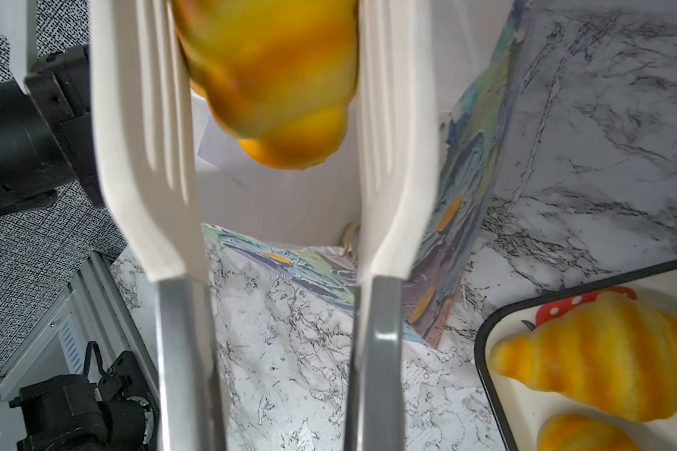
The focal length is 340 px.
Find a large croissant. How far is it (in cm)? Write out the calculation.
Position in the image: (632, 359)
Edge pixels: (605, 411), (640, 302)
Size in the image = sqrt((640 - 605)^2 + (411 - 302)^2) = 114 px
Real size: about 7.6 cm
Distance = focal length * real size / size in the image = 340 * 7.6 / 114 = 22.7 cm
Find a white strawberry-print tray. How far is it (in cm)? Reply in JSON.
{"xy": [670, 284], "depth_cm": 26.3}
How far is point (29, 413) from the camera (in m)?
0.341
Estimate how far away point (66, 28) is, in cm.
44.0
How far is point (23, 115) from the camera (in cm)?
17.3
